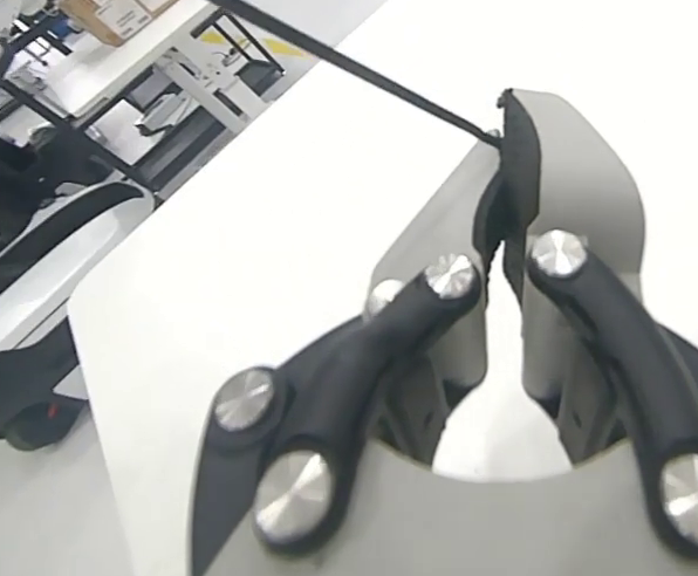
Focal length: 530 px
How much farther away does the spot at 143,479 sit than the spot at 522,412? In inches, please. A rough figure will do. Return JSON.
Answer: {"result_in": 6}
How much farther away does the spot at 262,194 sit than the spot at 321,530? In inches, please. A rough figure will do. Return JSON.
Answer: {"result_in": 17}
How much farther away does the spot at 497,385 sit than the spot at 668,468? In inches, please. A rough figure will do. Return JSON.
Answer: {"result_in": 7}
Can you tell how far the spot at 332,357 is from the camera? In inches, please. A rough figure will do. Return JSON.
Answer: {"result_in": 3}
